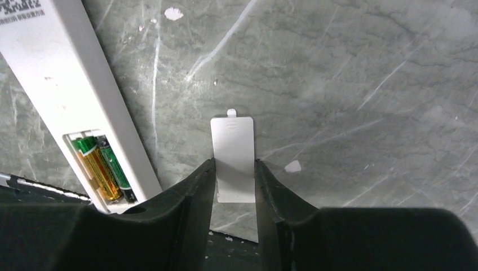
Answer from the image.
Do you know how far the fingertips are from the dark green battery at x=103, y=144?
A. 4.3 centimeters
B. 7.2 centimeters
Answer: B
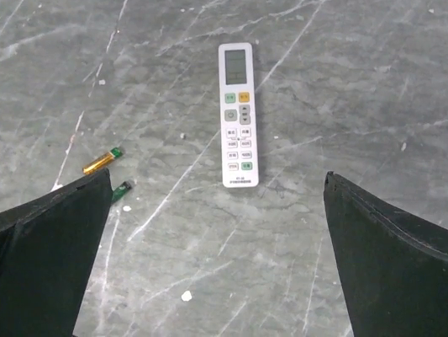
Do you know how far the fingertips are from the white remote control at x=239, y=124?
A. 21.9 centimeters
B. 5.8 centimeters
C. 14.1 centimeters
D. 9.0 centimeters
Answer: A
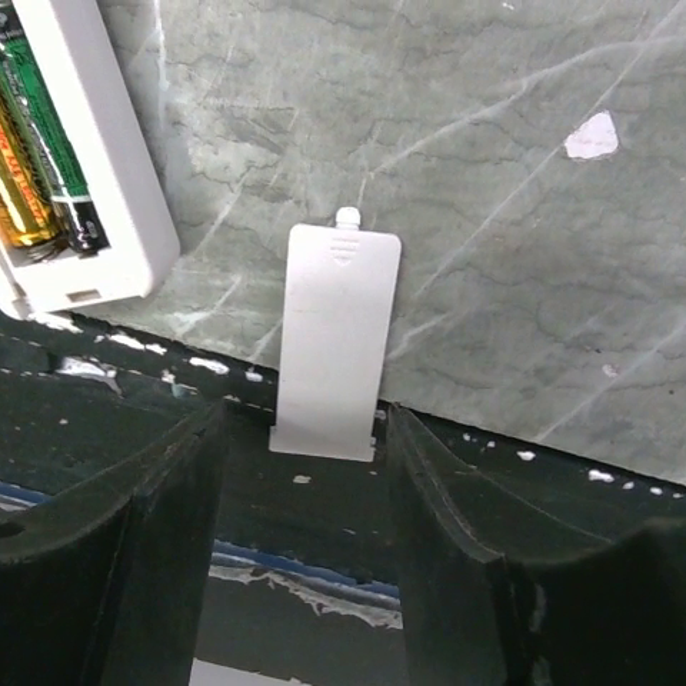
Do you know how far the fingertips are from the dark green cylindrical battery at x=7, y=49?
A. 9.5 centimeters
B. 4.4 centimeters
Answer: A
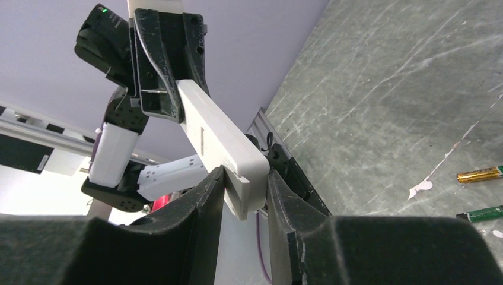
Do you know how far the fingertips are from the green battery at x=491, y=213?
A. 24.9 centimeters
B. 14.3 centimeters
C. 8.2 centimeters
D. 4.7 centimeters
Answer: A
